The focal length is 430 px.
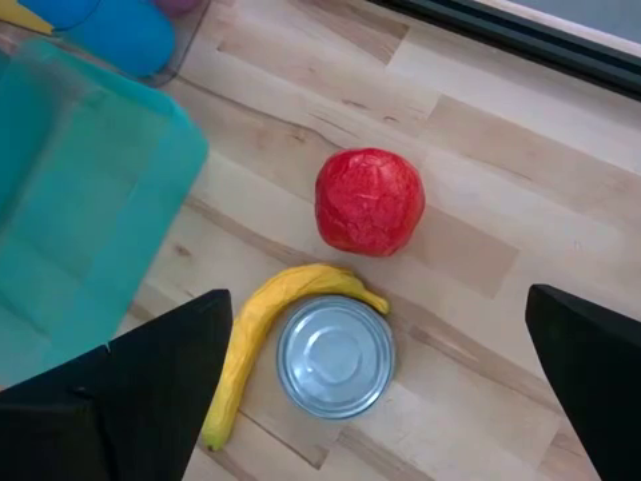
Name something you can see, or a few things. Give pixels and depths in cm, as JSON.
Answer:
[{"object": "red round fruit", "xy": [371, 201], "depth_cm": 27.6}]

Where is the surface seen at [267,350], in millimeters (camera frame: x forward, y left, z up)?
(353, 42, -88)

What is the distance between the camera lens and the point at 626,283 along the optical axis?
0.289 meters

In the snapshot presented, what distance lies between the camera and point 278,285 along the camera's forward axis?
32.9 cm

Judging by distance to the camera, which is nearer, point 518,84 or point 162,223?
point 518,84

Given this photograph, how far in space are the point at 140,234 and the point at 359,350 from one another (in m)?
0.207

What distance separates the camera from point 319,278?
324 mm

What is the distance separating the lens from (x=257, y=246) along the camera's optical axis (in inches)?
14.78

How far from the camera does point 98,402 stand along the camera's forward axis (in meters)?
0.060

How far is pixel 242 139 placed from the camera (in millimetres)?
398

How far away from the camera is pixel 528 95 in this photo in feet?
1.085

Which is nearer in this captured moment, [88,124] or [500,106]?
[500,106]

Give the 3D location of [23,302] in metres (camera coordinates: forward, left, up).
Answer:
(0.437, 0.287, -0.060)

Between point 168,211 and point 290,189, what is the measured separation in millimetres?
110

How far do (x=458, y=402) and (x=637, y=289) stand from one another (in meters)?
0.148

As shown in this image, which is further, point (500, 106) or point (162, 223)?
point (162, 223)

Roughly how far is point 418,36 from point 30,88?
36.4 centimetres

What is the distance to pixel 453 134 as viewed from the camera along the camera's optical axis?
1.124ft
